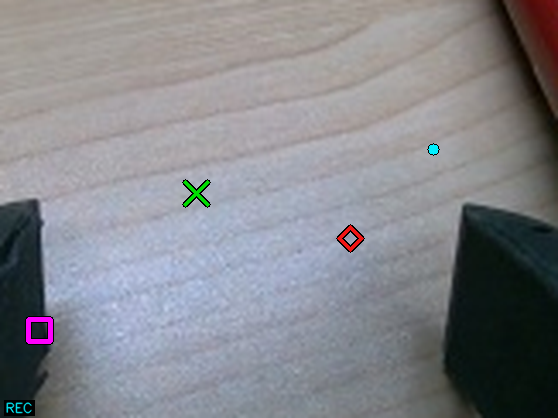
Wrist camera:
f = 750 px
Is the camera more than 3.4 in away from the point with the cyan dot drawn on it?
Yes
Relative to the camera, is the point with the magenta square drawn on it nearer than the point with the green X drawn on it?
Yes
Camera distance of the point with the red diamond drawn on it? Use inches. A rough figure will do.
5 in or so.
